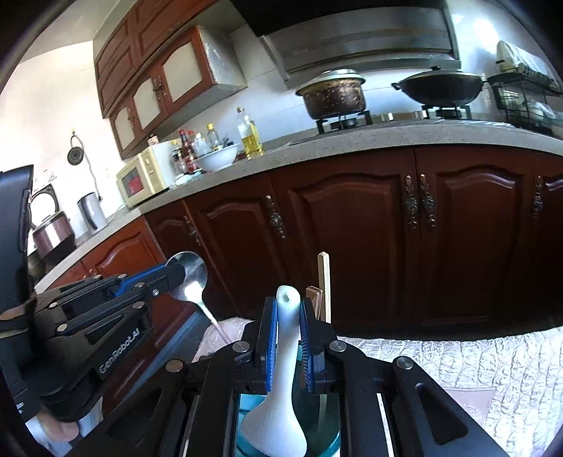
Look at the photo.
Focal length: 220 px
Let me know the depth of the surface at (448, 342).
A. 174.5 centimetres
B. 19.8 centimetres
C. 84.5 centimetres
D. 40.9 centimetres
B
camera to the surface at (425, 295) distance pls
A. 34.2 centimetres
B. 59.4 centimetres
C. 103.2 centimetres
B
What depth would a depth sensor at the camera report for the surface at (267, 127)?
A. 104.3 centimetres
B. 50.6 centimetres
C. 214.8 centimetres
A
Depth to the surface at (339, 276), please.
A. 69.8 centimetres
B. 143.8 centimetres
A
